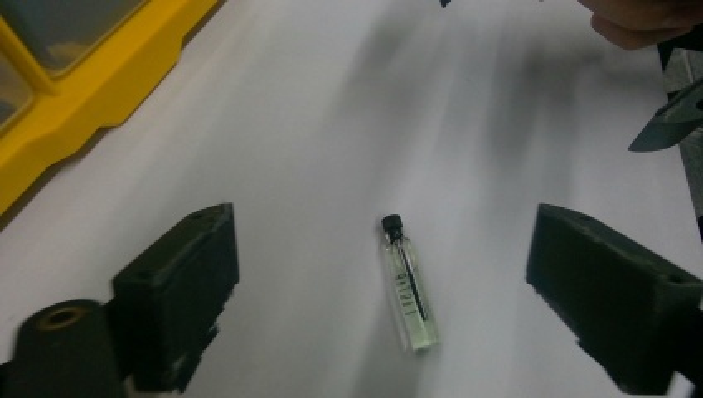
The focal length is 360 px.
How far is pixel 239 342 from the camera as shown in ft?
0.418

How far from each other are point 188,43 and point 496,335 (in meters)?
0.214

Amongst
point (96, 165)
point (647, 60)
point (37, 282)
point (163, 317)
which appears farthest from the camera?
point (647, 60)

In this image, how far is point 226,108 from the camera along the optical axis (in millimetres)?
181

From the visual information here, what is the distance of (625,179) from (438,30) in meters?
0.139

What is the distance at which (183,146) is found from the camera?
16.6cm

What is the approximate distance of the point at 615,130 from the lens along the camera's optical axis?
0.202 metres

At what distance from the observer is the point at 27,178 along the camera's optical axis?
0.136 metres

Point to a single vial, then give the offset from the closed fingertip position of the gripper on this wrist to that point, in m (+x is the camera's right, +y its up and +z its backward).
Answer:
[408,287], offset (0.012, -0.026, -0.024)

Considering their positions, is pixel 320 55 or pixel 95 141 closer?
pixel 95 141

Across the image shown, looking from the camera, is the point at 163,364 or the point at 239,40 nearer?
the point at 163,364

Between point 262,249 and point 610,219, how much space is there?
0.162 metres

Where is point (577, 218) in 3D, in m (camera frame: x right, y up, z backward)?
(0.052, -0.004, -0.083)

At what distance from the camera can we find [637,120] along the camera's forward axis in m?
0.208

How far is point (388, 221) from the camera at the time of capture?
149 mm

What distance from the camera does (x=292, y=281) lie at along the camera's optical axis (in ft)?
0.461

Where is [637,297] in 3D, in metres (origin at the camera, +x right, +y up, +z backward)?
(0.051, -0.018, -0.064)

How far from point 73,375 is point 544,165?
19.7 centimetres
